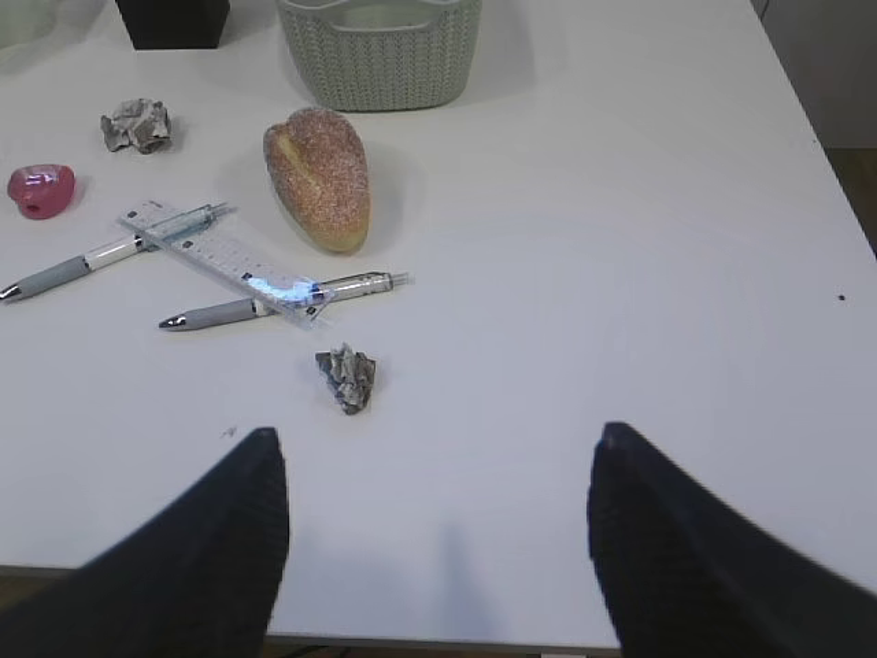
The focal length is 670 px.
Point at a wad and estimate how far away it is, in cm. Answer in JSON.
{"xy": [347, 377], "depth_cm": 35.9}
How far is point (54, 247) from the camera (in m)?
0.443
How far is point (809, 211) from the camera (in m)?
0.457
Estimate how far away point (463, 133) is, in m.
0.514
